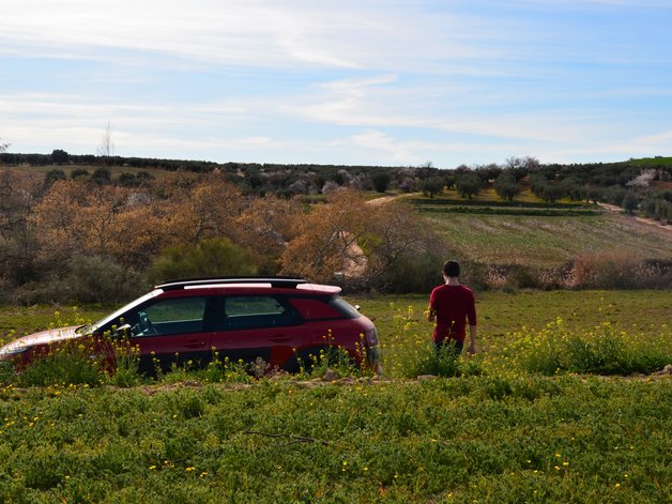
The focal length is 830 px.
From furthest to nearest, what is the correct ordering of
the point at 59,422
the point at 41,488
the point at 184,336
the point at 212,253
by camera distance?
the point at 212,253 → the point at 184,336 → the point at 59,422 → the point at 41,488

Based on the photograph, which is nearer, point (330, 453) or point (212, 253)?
point (330, 453)

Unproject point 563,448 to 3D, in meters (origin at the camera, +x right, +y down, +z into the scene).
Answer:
(1.76, 1.52, 6.54)

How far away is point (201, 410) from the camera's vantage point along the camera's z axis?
760 cm

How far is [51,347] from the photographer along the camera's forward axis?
9.76m

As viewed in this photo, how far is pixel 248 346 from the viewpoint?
10.2 meters

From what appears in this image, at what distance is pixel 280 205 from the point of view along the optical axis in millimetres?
42048

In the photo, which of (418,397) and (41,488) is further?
(418,397)

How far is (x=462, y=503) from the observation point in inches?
219

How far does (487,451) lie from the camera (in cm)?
647

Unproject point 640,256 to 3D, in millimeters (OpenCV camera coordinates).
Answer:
(17538, 241, 48736)

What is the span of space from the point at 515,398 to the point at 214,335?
154 inches

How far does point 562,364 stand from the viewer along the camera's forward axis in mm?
10437

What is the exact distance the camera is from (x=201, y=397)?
789cm

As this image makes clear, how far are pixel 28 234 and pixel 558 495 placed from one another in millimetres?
32124

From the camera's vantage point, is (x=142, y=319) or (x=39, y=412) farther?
(x=142, y=319)

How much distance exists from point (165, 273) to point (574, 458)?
2644cm

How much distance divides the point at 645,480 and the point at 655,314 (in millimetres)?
29732

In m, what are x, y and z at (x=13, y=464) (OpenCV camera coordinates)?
(-2.43, 1.60, 6.18)

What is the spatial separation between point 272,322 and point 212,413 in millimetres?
3022

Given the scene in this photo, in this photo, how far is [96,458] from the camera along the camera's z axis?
6251mm

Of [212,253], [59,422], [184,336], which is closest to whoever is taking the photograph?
[59,422]

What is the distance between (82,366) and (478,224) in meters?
63.5
